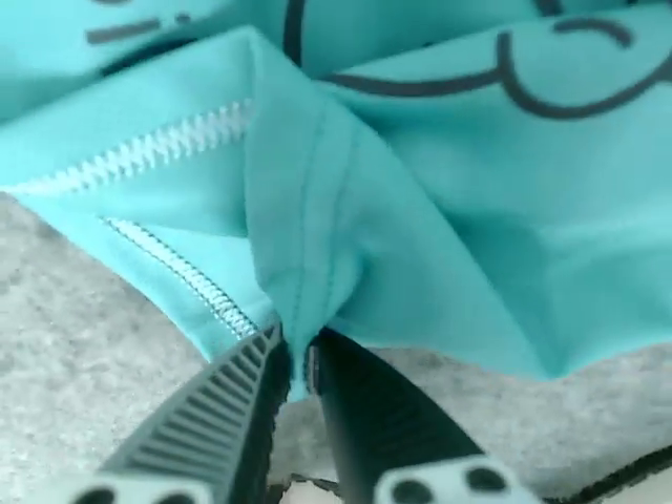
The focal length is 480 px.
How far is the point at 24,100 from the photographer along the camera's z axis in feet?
0.318

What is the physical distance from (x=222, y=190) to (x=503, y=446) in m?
0.175

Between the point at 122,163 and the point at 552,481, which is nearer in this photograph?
the point at 122,163

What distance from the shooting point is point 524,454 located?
0.214 meters

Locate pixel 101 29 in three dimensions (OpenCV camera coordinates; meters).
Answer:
(-0.041, -0.041, 0.089)

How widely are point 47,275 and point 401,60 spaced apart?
0.373ft

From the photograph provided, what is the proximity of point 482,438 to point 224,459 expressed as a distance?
0.511 feet

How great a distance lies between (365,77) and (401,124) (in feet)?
0.041

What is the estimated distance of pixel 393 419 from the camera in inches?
3.71

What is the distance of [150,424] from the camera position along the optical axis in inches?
3.59

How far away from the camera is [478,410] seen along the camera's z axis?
0.190 meters

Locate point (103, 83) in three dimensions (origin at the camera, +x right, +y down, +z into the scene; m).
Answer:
(-0.043, -0.032, 0.092)

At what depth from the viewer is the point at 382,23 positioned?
3.55 inches

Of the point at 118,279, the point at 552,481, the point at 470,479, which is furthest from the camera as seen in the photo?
the point at 552,481

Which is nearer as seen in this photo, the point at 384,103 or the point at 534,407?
the point at 384,103

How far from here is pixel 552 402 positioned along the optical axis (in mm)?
180

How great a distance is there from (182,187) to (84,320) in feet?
0.231

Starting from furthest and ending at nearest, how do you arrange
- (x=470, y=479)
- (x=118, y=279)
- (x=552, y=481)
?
(x=552, y=481) > (x=118, y=279) > (x=470, y=479)

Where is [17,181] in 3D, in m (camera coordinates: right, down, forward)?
(-0.065, -0.014, 0.101)

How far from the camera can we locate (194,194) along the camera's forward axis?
109mm

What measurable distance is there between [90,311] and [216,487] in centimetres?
9.1

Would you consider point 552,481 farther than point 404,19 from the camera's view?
Yes

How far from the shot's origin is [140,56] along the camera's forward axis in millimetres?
93
